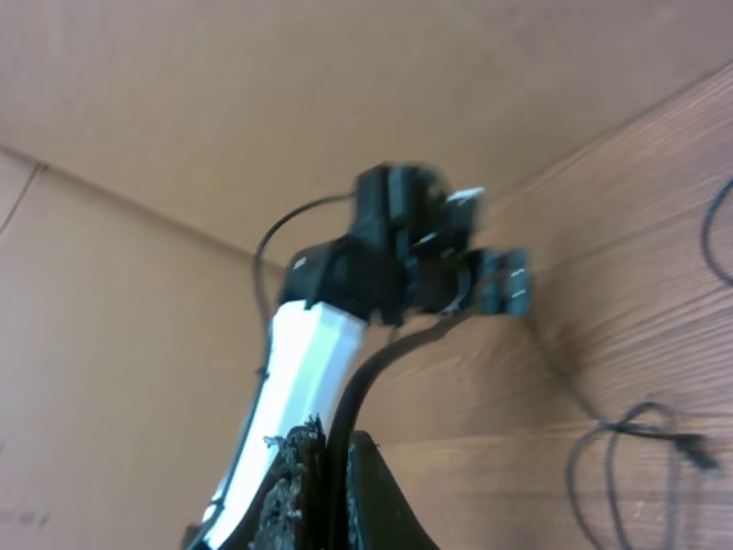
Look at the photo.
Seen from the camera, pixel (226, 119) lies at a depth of 28.9 inches.
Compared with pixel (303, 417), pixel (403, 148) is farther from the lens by 15.6 inches.
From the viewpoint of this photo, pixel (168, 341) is 38.8 inches away.
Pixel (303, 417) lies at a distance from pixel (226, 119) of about 20.9 inches.
